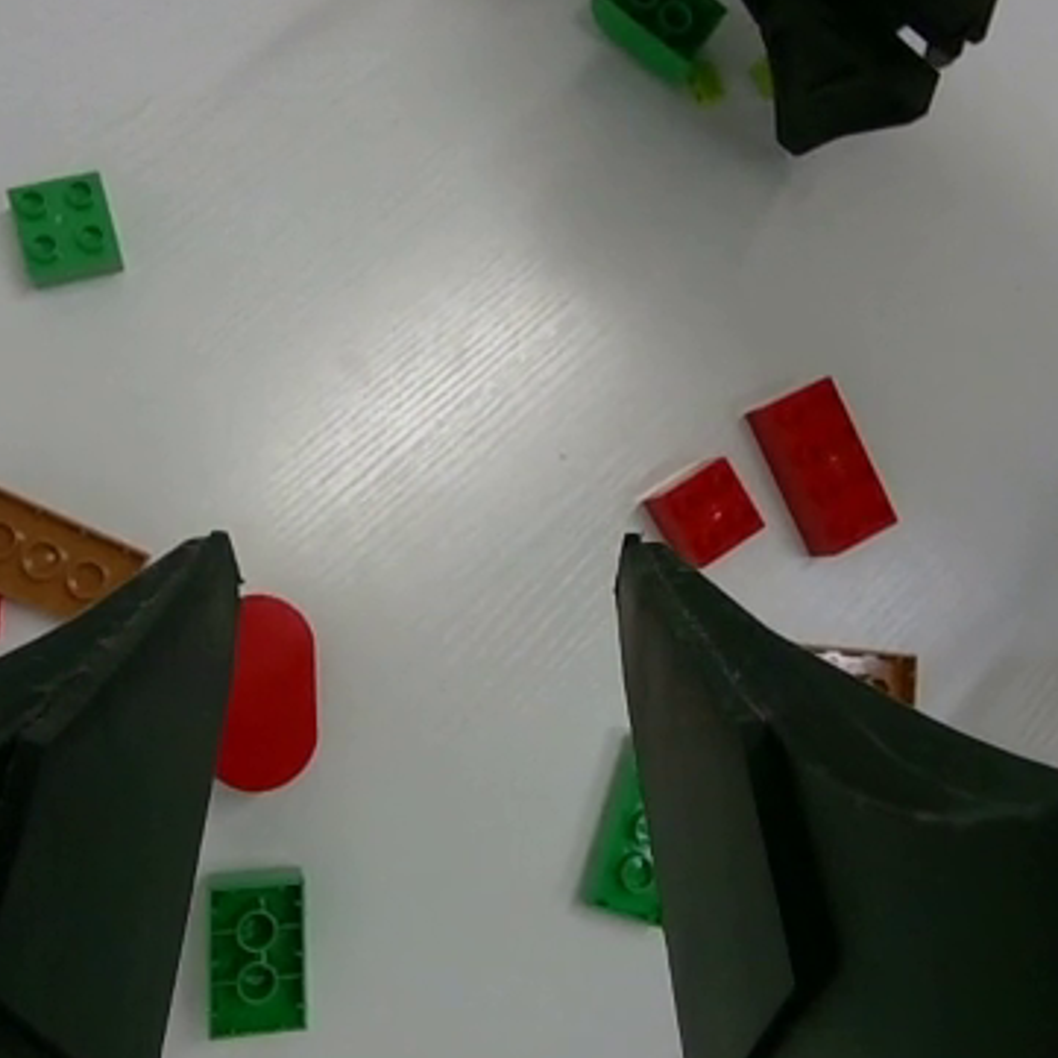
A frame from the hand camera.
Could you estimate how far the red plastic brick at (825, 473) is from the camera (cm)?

About 44.2 centimeters.

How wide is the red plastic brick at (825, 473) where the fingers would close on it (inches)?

About 1.4 inches.

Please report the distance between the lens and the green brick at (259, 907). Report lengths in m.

About 0.372 meters.

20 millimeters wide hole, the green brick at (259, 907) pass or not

No.

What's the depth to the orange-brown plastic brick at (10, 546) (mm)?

About 386 millimeters.

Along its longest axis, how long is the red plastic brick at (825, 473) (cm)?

About 6.2 centimeters.

